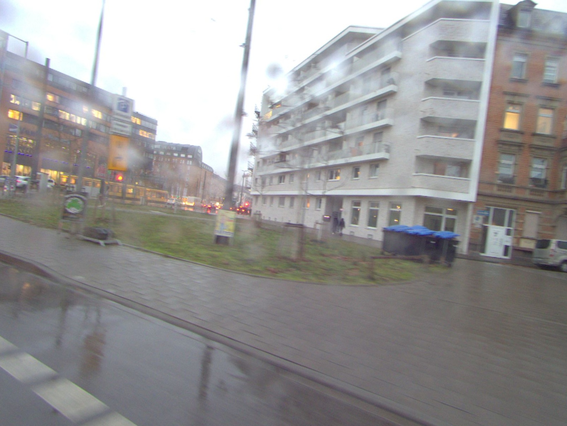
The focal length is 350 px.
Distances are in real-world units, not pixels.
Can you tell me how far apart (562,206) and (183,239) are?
2616 centimetres

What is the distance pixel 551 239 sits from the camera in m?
24.9

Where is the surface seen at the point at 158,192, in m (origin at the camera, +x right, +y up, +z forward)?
(-3.47, 0.55, 9.97)

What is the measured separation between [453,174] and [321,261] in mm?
20032

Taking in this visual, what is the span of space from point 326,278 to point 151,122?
6138mm

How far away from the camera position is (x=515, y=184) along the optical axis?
2479 centimetres

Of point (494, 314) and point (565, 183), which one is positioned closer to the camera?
point (494, 314)

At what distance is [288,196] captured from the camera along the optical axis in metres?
48.6

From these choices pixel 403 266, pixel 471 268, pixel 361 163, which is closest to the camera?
pixel 403 266

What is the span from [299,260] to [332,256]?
11.1ft

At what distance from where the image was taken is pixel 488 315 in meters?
6.43

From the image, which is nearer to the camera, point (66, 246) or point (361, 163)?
point (66, 246)

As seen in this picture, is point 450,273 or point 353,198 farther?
point 353,198

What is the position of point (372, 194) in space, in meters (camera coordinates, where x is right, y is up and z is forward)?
(7.95, 1.56, 30.65)

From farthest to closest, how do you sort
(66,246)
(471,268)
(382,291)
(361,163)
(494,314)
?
(361,163) → (471,268) → (66,246) → (382,291) → (494,314)

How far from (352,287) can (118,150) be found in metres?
6.91

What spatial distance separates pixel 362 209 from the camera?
1288 inches

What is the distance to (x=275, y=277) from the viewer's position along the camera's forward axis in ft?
26.0

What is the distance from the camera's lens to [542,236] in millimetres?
24907

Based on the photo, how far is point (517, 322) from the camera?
6055 mm

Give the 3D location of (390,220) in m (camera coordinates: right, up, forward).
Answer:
(9.17, -0.64, 29.56)

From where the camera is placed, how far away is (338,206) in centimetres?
3968

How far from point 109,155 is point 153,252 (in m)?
2.63
